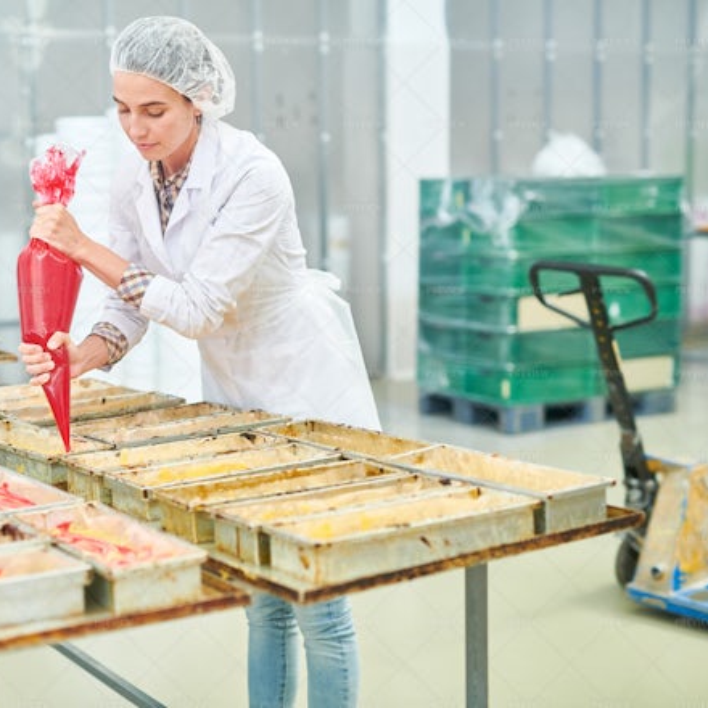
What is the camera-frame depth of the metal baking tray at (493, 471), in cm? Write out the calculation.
Edges: (392, 462), (607, 509)
Actual size parallel to the image plane ≈ 35.5 cm
Size in pixels = √((607 - 392)² + (509 - 462)²) = 220 px
Focal length ≈ 1260 px
Distance from the camera = focal length × actual size / size in pixels = 1260 × 35.5 / 220 = 203.3 cm
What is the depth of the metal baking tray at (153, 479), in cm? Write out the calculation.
Edges: (107, 501), (333, 457)
Actual size parallel to the image plane ≈ 39.2 cm
Size in pixels = √((333 - 107)² + (501 - 457)²) = 230 px
Distance from the camera = focal length × actual size / size in pixels = 1260 × 39.2 / 230 = 214.7 cm
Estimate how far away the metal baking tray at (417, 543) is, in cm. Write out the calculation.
Edges: (270, 560), (536, 506)
Actual size parallel to the image plane ≈ 39.1 cm
Size in pixels = √((536 - 270)² + (560 - 506)²) = 271 px
Distance from the camera = focal length × actual size / size in pixels = 1260 × 39.1 / 271 = 181.8 cm
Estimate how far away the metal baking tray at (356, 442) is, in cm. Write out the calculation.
Edges: (271, 425), (411, 452)
Actual size parallel to the image plane ≈ 27.0 cm
Size in pixels = √((411 - 271)² + (452 - 425)²) = 143 px
Distance from the camera = focal length × actual size / size in pixels = 1260 × 27.0 / 143 = 237.9 cm
